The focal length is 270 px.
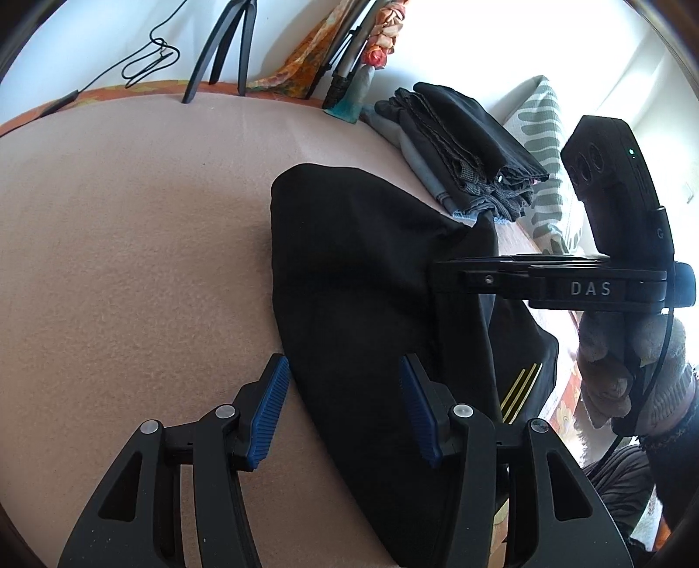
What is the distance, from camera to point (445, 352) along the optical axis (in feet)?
0.517

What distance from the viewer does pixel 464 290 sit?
0.143 metres

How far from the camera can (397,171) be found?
0.340m

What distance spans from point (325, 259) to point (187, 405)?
0.341 ft

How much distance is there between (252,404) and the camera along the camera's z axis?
0.079 m

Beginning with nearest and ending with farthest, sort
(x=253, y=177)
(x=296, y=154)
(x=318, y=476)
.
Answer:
(x=318, y=476) < (x=253, y=177) < (x=296, y=154)

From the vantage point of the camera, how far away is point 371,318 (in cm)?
15.1

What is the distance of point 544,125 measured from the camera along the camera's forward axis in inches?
18.93

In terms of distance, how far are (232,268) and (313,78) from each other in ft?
1.290

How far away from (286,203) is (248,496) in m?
0.157

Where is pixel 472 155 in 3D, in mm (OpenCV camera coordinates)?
(169, -179, 295)

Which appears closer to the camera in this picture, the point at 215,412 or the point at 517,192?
the point at 215,412

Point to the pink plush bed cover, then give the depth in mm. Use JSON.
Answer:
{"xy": [131, 262], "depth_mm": 117}

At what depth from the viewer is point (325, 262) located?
0.147m

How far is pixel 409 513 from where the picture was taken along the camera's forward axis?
94 mm

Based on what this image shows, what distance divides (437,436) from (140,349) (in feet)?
0.425

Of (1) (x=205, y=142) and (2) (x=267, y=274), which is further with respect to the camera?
(1) (x=205, y=142)

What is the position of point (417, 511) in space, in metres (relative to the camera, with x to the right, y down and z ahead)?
(0.035, 0.107, 0.094)
